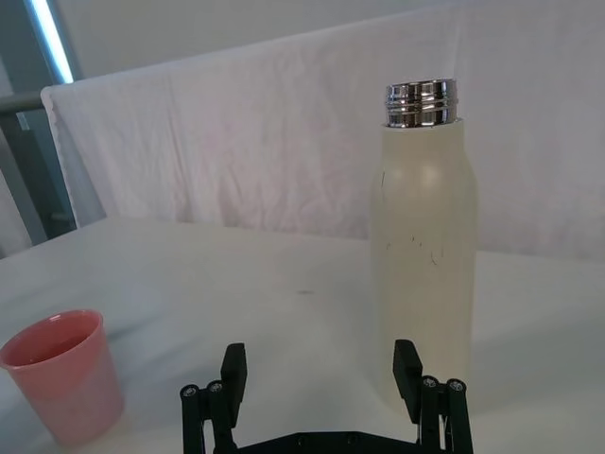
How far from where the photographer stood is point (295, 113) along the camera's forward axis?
2.024 feet

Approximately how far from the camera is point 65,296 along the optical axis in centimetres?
52.6

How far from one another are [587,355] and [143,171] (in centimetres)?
86.3

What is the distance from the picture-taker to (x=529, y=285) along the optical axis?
0.41m

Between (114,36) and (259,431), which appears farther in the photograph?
(114,36)

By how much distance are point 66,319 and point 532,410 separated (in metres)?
0.36

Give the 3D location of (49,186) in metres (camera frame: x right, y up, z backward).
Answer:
(-0.821, 0.148, -1.182)

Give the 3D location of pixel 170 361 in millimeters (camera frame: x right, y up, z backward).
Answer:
(-132, -126, -362)

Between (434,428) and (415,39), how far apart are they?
1.618 feet

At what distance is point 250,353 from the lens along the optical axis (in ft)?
1.18

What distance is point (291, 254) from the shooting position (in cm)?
56.7

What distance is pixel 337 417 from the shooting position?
0.28m

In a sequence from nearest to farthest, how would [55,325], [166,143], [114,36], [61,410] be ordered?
[61,410]
[55,325]
[166,143]
[114,36]

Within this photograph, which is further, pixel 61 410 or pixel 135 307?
pixel 135 307

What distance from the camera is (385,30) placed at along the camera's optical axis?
50.3 centimetres

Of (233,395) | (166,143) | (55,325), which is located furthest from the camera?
(166,143)

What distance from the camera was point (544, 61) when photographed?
1.427 ft

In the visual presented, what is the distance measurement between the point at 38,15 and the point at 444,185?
5.110ft

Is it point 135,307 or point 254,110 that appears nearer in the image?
point 135,307

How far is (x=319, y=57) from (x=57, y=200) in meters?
1.05

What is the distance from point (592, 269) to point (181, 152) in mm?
720

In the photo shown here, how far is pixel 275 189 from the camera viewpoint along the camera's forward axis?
696 mm

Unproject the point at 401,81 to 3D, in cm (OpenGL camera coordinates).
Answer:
(13.3, 21.1, -51.7)
